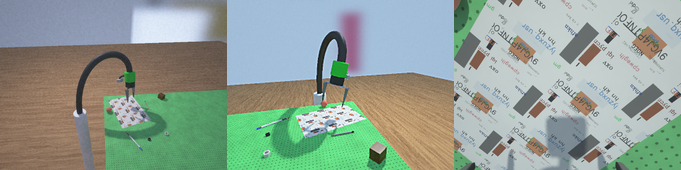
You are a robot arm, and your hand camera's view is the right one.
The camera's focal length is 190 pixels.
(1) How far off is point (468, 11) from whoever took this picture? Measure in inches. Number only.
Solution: 7.2
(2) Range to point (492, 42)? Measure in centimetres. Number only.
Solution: 18.9
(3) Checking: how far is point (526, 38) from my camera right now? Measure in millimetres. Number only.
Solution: 183
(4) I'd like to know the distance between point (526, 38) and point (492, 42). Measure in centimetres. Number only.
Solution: 3.7
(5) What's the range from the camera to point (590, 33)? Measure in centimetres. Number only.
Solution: 17.3
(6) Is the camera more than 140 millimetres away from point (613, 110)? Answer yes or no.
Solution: Yes
